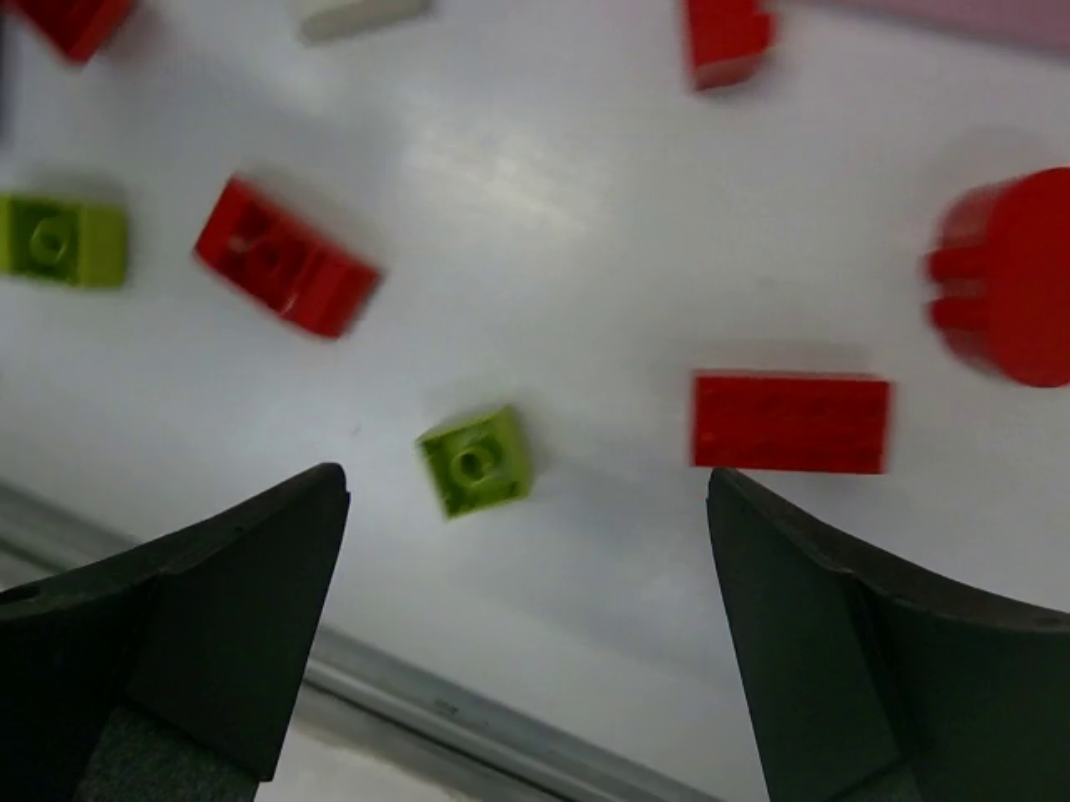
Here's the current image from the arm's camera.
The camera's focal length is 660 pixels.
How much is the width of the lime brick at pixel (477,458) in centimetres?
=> 3.4
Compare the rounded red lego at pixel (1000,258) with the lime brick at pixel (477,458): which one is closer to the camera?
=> rounded red lego
